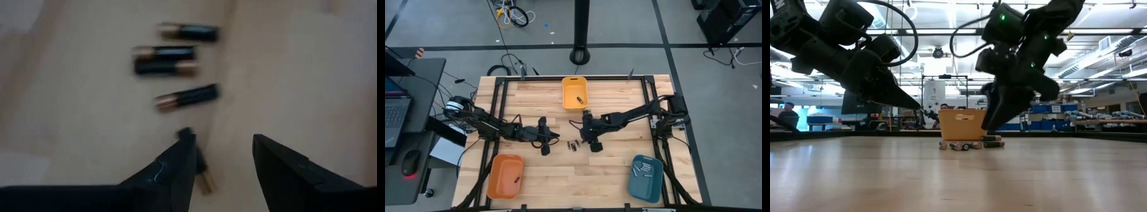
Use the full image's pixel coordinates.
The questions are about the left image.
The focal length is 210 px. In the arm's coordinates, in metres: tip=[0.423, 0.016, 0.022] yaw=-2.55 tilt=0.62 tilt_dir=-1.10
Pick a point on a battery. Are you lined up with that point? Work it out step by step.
Battery: pixel (203, 176)
Spot straight below the gripper: (215, 146)
Offset right in the picture ≈ -0.009 m
Offset up in the picture ≈ -0.018 m
Picture right, in the arm's axes = (cos(yaw), sin(yaw)) = (cos(-2.55), sin(-2.55)) = (-0.830, -0.558)
Picture up, in the arm's axes = (-sin(yaw), cos(yaw)) = (0.558, -0.830)
Move = offset right * picture right + offset up * picture up = -0.009 * (-0.830, -0.558) + (-0.018) * (0.558, -0.830) = (-0.003, 0.020) m
Goal = tip + move = (0.423, 0.016) + (-0.003, 0.020) = (0.420, 0.036) m
Length of the move = sqrt((-0.003)^2 + 0.020^2) = 0.02022 m
Lined up (within 0.02 m)? 0.02022 >= 0.02, so no
